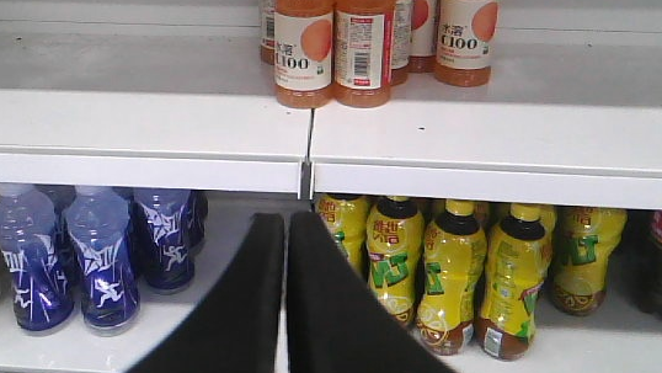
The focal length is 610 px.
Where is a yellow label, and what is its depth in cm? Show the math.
Location: (453, 256)
Endpoints: (426, 275), (476, 283)
Apparent size = √((476 - 426)² + (283 - 275)²) = 51 px
Physical size ≈ 5.4 cm
Depth = focal length × physical size / apparent size = 610 × 5.4 / 51 = 64.6 cm
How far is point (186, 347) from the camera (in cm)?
7.2
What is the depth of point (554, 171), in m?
0.545
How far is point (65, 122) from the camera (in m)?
0.638
